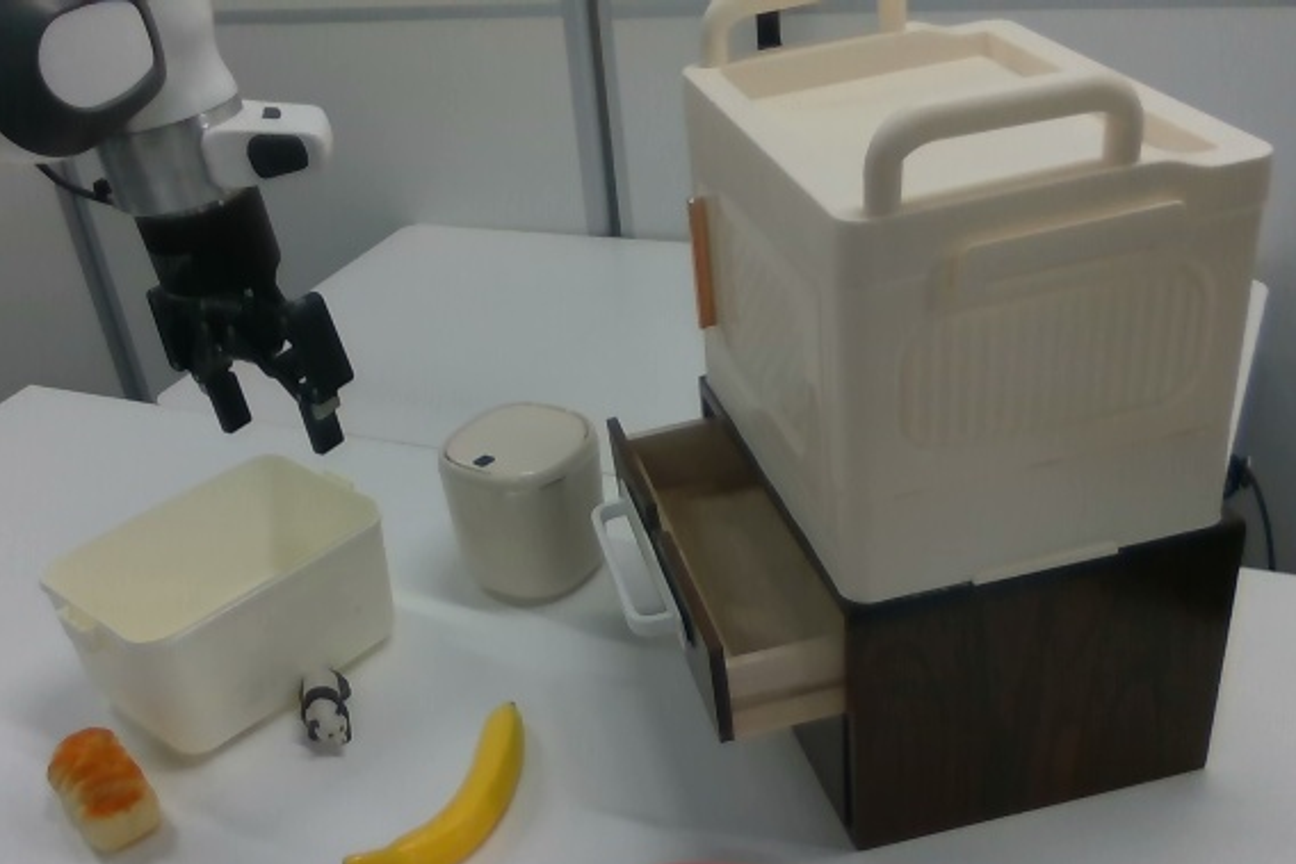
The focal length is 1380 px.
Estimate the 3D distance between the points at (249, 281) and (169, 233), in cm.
5.2
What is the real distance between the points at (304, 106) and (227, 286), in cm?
11.7
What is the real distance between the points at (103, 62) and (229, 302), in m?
0.179
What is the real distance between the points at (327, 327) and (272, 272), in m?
0.047
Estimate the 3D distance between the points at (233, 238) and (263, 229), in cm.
2.4
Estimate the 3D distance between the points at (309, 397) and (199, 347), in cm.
8.9
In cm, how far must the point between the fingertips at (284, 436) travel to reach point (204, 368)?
6.7
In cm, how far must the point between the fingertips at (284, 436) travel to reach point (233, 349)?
7.0
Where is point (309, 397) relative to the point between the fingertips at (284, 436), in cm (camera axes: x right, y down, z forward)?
2.8, -1.9, -6.2
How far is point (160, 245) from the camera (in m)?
0.805
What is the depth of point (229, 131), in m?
0.772
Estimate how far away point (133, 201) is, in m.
0.786
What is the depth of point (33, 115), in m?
0.673
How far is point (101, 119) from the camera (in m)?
0.700
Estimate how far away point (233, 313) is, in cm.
84.5
